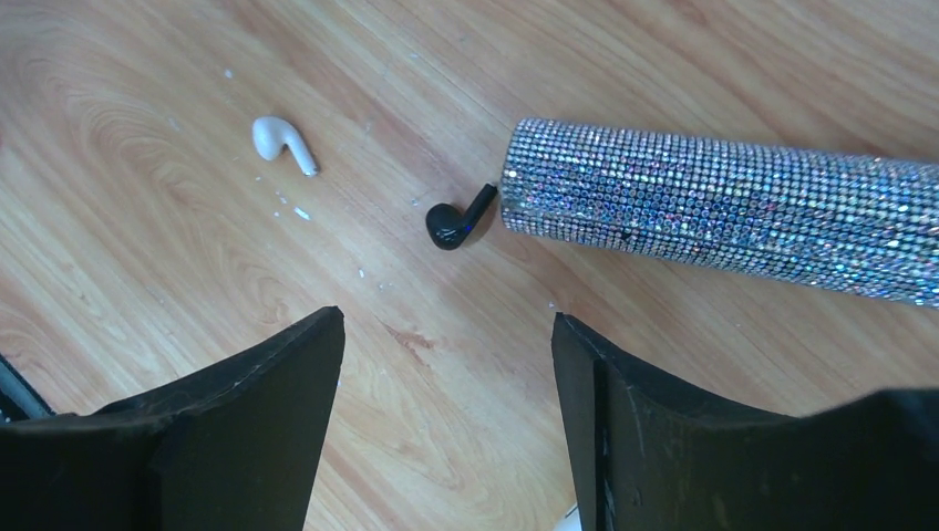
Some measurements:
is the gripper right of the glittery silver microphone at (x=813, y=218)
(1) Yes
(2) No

(2) No

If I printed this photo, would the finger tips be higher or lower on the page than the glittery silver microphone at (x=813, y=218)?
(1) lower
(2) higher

(1) lower

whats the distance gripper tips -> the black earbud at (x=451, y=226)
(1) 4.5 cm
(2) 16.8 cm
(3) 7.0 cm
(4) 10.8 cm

(1) 4.5 cm

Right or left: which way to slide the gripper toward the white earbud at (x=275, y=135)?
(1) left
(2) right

(1) left

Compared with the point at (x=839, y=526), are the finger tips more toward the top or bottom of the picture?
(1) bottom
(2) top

(2) top

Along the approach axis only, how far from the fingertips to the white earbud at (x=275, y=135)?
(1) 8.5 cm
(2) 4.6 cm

(1) 8.5 cm

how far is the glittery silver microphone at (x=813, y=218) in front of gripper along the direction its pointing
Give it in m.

0.006 m

